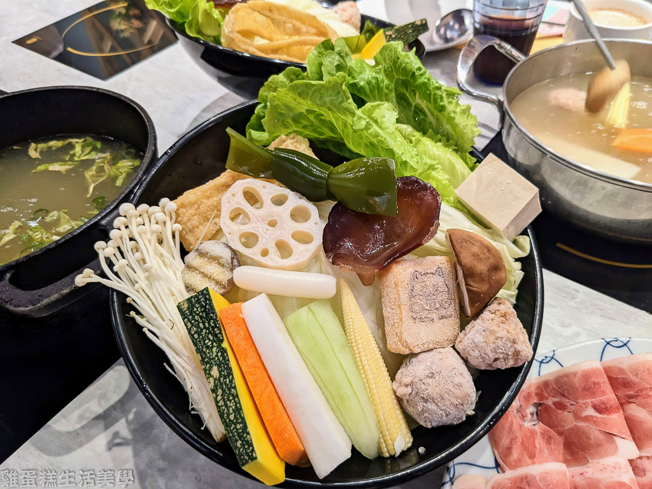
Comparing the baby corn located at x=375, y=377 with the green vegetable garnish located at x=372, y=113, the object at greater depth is the green vegetable garnish.
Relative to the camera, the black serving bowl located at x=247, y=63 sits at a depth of 38.0cm.
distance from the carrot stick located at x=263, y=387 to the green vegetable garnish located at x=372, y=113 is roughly 16.1cm
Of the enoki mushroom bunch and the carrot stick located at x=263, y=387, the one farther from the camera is the enoki mushroom bunch.
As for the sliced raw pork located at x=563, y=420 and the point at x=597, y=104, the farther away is the point at x=597, y=104.
